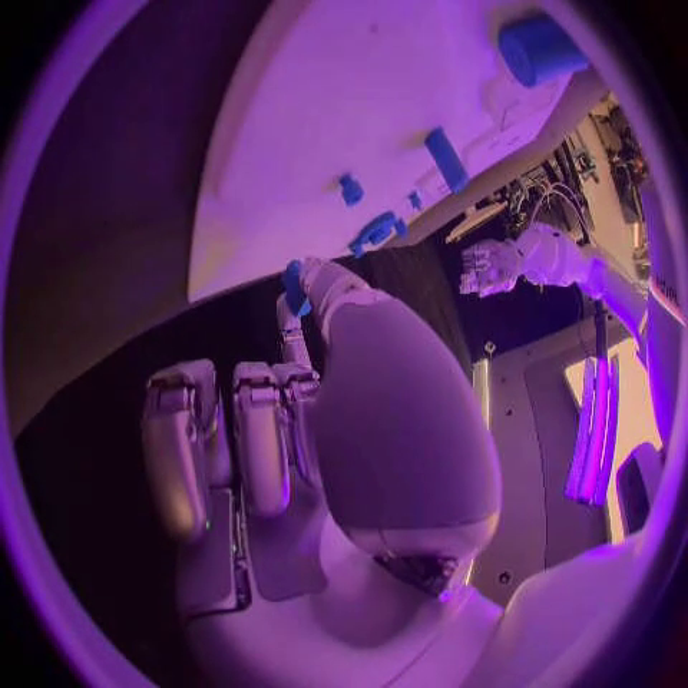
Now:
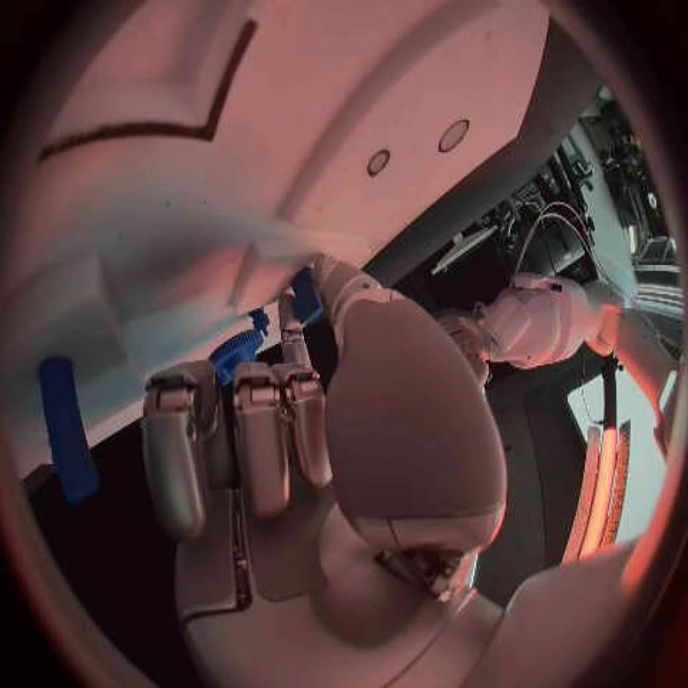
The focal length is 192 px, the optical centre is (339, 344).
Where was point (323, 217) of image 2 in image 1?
[472, 156]
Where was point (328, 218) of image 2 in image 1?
[471, 158]
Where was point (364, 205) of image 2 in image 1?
[478, 158]
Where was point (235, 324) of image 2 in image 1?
[399, 200]
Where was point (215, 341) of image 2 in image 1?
[384, 207]
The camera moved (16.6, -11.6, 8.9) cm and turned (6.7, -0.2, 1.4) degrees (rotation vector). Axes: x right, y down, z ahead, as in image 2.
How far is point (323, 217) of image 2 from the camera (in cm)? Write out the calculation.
In image 1: (472, 156)
Lens distortion: too large to triangulate
Depth ≈ 8.9 cm
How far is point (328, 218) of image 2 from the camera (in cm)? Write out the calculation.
In image 1: (471, 158)
Lens distortion: too large to triangulate
Depth ≈ 9.3 cm
